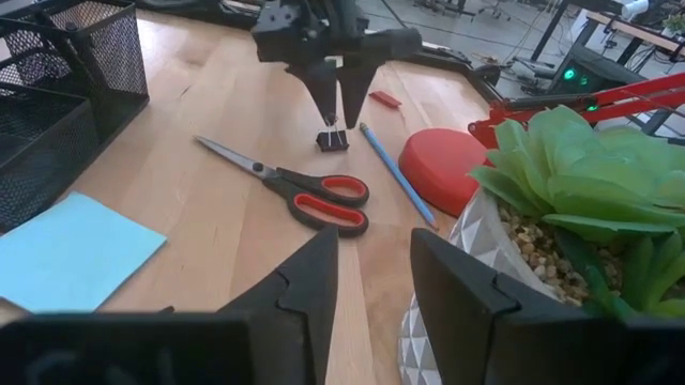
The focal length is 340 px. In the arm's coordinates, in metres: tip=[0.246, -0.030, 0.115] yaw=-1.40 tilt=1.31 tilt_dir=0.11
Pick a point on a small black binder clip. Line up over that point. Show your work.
Small black binder clip: pixel (333, 140)
Spot straight below the gripper: below the picture
Gap right in the picture ≈ 0.001 m
Gap up in the picture ≈ 0.269 m
Picture right, in the arm's axes = (cos(yaw), sin(yaw)) = (cos(-1.40), sin(-1.40)) = (0.170, -0.985)
Picture up, in the arm's axes = (-sin(yaw), cos(yaw)) = (0.985, 0.170)
Move = gap right × picture right + gap up × picture up = 0.001 × (0.170, -0.985) + 0.269 × (0.985, 0.170) = (0.265, 0.045) m
Target = tip + move = (0.246, -0.030) + (0.265, 0.045) = (0.511, 0.015) m
Distance to move = √(0.265² + 0.045²) = 0.269 m
Lined up before the move (within 0.02 m)? 0.269 ≥ 0.02, so no
